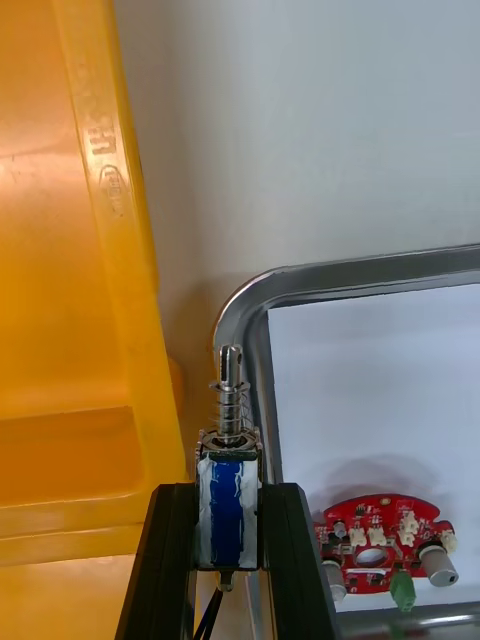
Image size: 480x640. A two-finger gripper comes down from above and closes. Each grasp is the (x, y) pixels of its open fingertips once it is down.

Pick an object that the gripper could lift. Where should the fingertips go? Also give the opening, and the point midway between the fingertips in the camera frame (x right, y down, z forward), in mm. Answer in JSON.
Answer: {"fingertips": [[376, 585], [426, 590]], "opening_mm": 32, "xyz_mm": [107, 174, 243]}

